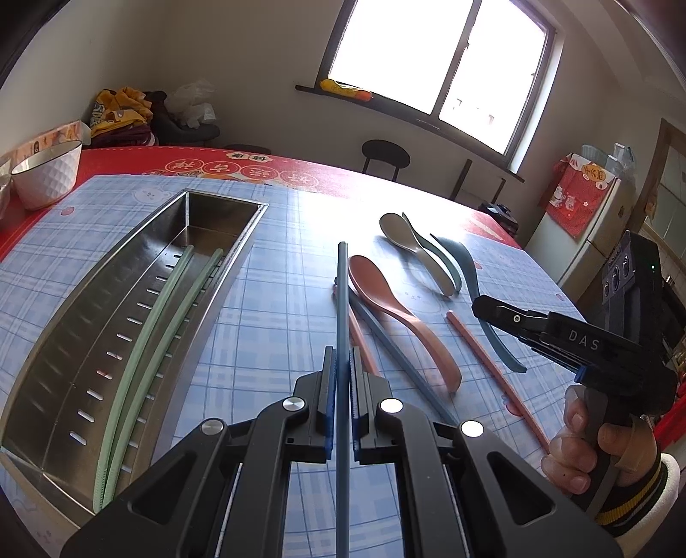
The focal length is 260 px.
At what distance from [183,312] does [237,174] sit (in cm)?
31.7

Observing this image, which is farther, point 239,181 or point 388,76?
point 388,76

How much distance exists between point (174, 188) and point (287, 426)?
1.201 ft

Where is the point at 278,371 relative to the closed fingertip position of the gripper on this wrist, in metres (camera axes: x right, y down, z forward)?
(-0.040, 0.019, 0.028)

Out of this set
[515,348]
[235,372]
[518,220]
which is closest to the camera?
[235,372]

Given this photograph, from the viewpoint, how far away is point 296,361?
0.553 feet

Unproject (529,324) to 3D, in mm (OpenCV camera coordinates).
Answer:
(123, 25, 139)

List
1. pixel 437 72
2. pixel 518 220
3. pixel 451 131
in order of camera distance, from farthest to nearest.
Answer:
1. pixel 518 220
2. pixel 451 131
3. pixel 437 72

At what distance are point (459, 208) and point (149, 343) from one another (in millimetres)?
715

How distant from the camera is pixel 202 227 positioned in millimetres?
247

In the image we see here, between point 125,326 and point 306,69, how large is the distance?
127.1cm

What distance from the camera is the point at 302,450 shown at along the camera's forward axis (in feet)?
0.214

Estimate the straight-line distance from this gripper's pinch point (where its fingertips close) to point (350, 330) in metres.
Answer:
0.069

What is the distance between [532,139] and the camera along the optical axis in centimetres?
122.6

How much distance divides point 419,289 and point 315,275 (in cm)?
11.5

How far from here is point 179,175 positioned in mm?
344

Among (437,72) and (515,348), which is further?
(437,72)

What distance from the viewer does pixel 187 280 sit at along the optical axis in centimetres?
19.0

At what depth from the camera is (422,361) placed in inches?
7.84

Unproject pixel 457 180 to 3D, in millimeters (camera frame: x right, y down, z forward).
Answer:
(704, -635, 1399)

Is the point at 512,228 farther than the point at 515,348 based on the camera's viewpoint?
Yes

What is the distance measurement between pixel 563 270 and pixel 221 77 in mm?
2243

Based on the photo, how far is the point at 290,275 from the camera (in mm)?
235

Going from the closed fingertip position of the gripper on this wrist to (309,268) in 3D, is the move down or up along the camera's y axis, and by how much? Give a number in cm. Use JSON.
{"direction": "up", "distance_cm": 5.1}

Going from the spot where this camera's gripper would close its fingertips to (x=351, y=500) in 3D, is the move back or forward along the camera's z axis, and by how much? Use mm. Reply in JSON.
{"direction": "back", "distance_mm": 25}

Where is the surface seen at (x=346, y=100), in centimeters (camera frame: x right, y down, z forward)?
(2.5, -87.5, 103.0)

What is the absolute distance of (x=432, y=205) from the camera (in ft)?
1.856
